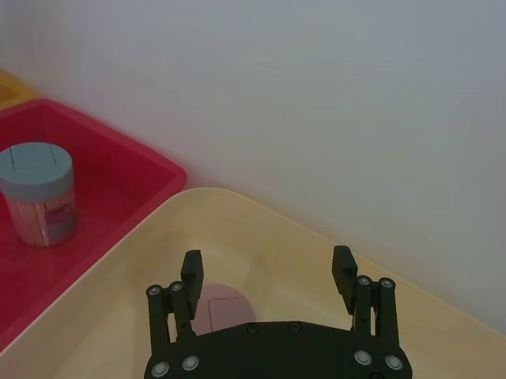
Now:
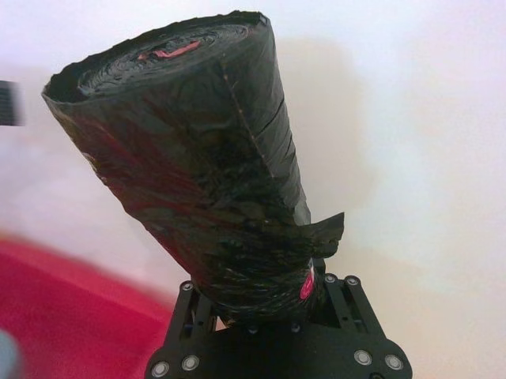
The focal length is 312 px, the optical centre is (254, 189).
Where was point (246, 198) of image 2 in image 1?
moved
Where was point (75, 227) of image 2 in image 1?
[119, 94]
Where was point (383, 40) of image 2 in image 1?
out of view
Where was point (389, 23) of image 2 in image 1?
out of view
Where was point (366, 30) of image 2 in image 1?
out of view
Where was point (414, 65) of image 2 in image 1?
out of view
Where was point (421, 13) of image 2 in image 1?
out of view
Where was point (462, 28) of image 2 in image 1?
out of view
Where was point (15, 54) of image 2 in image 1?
out of view
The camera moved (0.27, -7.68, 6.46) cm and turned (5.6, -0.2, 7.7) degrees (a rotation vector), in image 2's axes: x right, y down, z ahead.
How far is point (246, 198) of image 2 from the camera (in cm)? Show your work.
In image 1: it moved, so can't triangulate
Depth by eye ≈ 7.1 cm
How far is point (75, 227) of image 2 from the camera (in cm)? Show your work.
In image 1: (119, 94)
Lens distortion: small
Corrected for the turn = (119, 94) rotated by (-5.6, 0.2, -7.7) degrees = (114, 145)
Shift in y = 145 - 227 = -82 px
Pixels from centre = 145 - 189 = -44 px
Depth = (focal length · move down - pixels from centre · move ahead) / shift = (312 · (-7.68) - (-44) · 6.46) / (-82) = (-2396.16 - (-284.24)) / (-82) = -2111.92 / (-82) = 25.8 cm
